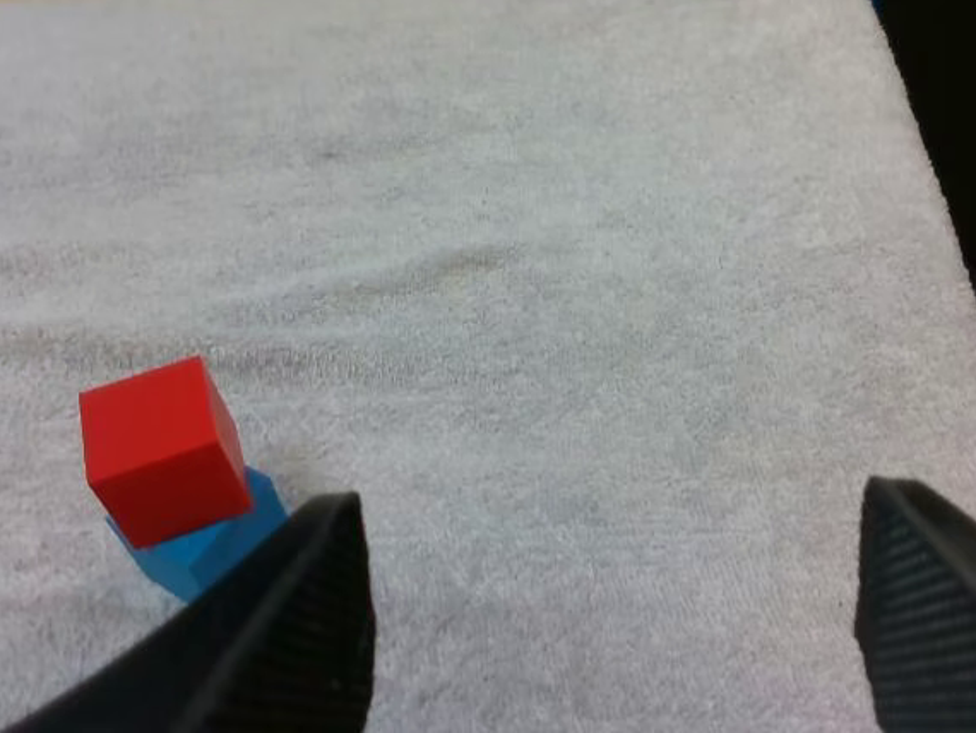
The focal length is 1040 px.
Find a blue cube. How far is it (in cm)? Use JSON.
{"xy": [189, 562], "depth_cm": 33.5}
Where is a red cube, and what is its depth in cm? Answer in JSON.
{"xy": [161, 442], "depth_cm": 32.1}
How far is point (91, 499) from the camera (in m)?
0.40
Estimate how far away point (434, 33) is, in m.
0.60
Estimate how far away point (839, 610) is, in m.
0.34
